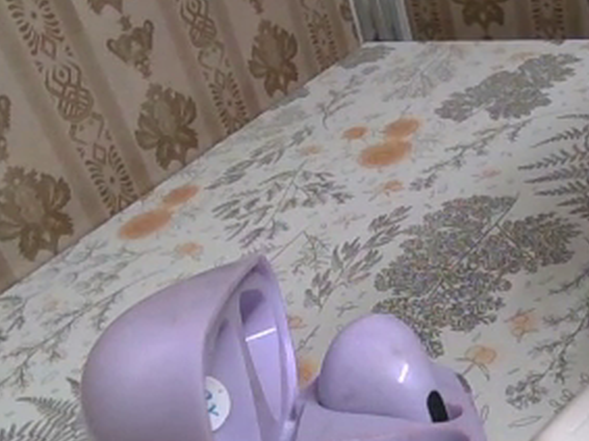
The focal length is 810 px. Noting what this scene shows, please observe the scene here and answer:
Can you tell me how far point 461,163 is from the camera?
54.4cm

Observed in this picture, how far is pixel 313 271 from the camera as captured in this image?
48.1cm

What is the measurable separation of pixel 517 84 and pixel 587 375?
346 mm

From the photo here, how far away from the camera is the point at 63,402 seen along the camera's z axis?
1.447 feet

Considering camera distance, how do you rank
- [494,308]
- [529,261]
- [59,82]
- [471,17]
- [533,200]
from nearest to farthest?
[494,308]
[529,261]
[533,200]
[59,82]
[471,17]

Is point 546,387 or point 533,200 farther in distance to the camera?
point 533,200

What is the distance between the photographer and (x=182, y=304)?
0.247ft

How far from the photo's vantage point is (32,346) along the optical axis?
0.50m

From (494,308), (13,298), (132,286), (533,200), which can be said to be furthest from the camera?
(13,298)

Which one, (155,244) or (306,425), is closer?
(306,425)

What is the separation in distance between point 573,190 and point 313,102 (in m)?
0.30

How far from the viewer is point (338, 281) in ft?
1.52

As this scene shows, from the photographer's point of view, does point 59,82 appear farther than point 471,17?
No

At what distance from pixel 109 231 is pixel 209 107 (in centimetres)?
18.0

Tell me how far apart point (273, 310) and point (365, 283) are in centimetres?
37.0

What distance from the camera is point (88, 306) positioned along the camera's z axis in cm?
52.4

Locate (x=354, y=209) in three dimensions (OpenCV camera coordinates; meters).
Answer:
(0.041, -0.007, 0.535)

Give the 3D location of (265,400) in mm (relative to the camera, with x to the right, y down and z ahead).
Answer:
(-3, 18, 82)

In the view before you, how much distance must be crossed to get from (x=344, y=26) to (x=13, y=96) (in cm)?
37.3

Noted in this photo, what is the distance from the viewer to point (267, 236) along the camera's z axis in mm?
535

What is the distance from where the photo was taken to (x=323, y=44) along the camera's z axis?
2.761 feet

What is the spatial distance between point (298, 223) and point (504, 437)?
0.25m

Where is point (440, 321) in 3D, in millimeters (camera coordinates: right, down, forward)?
(74, 51, 402)
